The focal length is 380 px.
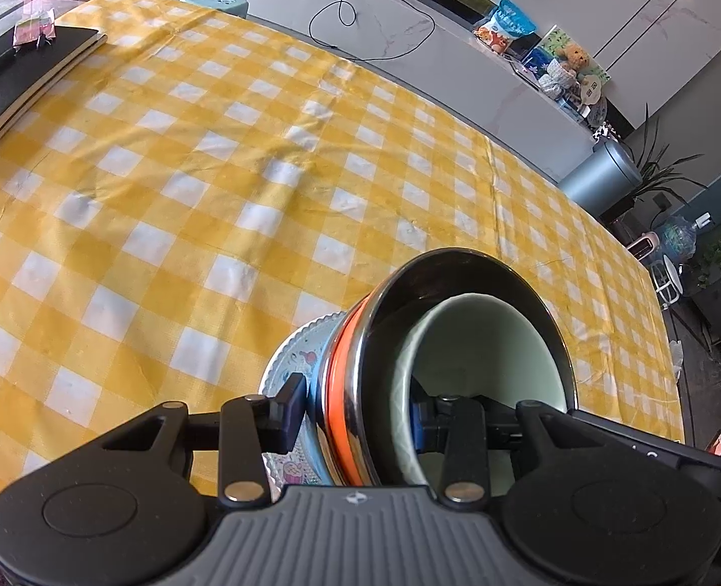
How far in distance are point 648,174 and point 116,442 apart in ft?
7.580

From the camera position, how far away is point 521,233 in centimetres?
44.3

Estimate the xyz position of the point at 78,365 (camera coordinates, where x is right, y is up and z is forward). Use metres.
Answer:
(-0.165, -0.042, 0.171)

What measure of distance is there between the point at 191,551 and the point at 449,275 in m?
0.143

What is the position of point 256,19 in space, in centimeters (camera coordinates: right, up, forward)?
(-42.3, 112.0, 119.6)

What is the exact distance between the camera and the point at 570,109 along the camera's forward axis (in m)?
1.424

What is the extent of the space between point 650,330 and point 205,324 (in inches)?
28.35

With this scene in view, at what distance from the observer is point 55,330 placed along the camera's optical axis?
0.171 metres

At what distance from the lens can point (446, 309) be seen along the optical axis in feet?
0.478

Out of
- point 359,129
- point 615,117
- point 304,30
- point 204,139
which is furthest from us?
point 615,117

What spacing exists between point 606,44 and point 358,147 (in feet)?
5.823

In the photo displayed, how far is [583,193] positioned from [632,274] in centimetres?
107.6

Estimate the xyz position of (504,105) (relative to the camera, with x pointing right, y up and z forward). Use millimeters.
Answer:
(632, 821, 1414)

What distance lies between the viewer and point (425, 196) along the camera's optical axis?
15.05 inches

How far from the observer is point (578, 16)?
1.142 metres

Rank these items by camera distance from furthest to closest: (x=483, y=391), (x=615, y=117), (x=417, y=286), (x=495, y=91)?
(x=615, y=117) → (x=495, y=91) → (x=483, y=391) → (x=417, y=286)

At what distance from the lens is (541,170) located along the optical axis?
5.384ft

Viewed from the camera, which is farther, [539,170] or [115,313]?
[539,170]

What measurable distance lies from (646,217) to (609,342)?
2.293 metres

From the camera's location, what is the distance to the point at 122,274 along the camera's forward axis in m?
0.208

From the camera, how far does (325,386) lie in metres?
0.127

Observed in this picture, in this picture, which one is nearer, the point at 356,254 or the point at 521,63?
the point at 356,254
